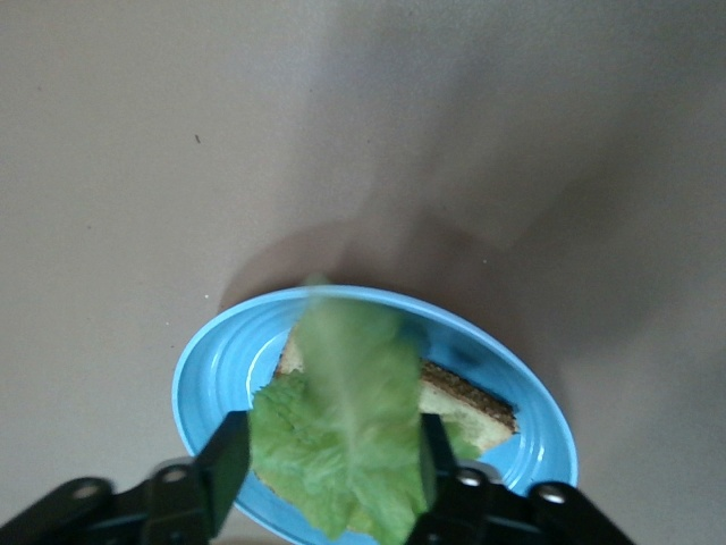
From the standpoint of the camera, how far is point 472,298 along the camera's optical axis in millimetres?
190

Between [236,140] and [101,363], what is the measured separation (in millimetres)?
183

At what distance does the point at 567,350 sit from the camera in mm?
191

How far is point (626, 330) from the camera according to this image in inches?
7.13

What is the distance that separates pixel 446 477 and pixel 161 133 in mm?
170

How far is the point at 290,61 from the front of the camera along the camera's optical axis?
0.519 feet

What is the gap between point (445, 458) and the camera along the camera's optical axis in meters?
0.124

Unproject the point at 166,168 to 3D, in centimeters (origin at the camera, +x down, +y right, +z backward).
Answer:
(-4.6, -8.8, -19.2)

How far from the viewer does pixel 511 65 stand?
0.143m

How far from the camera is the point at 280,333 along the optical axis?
212 mm

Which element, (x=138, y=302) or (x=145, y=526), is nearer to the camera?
(x=145, y=526)

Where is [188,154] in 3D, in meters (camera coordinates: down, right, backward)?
(-0.051, -0.075, -0.186)

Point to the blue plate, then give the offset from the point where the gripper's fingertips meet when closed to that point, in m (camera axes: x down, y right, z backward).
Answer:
(216, 376), offset (-0.008, -0.065, -0.059)

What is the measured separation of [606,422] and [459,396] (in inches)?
2.93

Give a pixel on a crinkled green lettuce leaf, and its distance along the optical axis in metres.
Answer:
(352, 432), 0.197 metres

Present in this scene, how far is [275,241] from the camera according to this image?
0.649 feet

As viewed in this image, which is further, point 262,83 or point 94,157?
point 94,157

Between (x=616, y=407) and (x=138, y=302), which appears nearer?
(x=616, y=407)

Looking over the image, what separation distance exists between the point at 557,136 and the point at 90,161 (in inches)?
7.81
